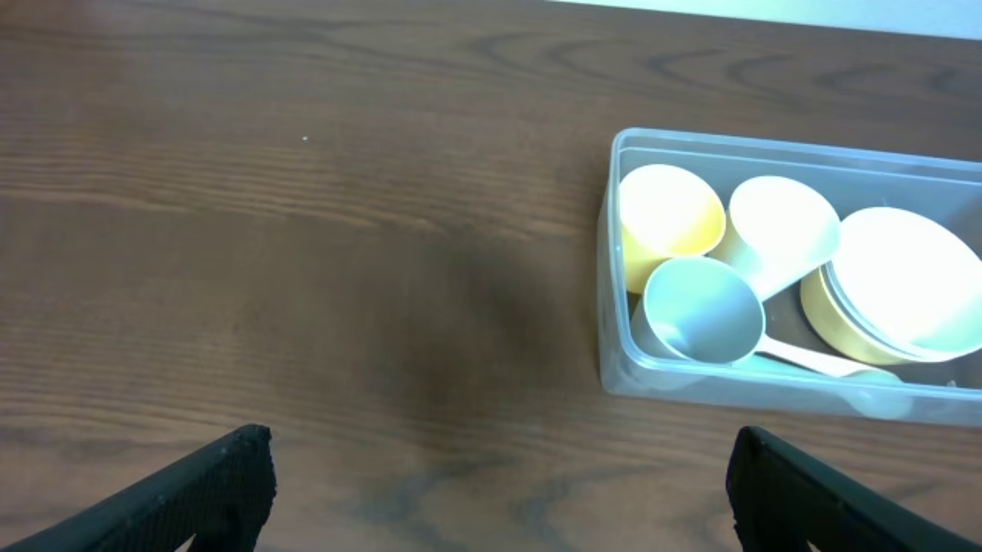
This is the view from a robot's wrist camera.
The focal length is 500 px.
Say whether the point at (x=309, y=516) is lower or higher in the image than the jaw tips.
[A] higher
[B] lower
B
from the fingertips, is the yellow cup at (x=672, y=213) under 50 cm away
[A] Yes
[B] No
A
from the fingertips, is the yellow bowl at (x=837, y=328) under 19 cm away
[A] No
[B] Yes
A
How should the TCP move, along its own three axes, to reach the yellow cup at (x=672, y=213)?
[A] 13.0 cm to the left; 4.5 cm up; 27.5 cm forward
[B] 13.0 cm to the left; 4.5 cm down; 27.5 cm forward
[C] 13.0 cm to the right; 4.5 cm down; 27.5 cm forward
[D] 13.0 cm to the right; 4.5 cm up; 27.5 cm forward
C
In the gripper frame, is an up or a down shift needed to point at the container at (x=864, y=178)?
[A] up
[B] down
B
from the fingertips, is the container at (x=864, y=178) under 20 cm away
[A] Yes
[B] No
B
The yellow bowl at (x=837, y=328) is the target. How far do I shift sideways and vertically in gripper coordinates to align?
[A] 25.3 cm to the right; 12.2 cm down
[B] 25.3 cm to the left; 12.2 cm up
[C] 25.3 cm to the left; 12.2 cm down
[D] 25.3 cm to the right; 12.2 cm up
A
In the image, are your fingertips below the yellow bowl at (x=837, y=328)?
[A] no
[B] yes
B
